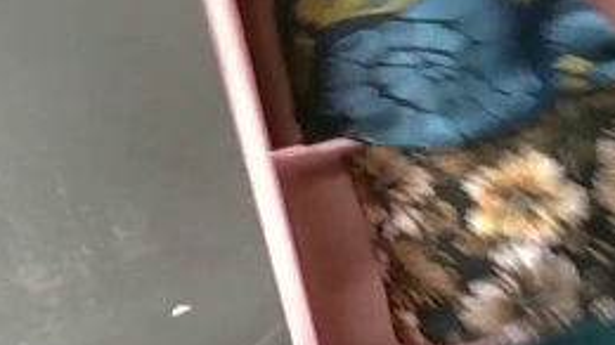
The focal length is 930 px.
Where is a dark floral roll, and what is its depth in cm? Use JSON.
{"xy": [526, 232], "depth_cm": 23.4}
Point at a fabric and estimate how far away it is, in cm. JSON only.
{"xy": [436, 24], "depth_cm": 21.7}
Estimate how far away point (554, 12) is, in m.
0.245
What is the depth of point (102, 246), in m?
0.296
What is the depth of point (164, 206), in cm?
29.6
